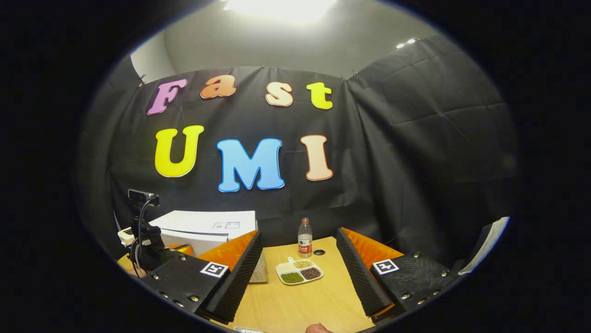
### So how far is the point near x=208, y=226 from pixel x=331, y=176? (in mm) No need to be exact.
700

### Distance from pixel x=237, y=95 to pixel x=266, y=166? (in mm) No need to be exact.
538

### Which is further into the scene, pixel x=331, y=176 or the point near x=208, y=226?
pixel x=331, y=176

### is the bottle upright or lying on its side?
upright

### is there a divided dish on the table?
yes, there is

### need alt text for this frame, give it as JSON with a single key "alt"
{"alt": "Fisheye view of a gripper over a wooden table with a small bottle and a sectioned dish, colorful letters on a black curtain behind"}

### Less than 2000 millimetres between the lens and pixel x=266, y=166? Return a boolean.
true

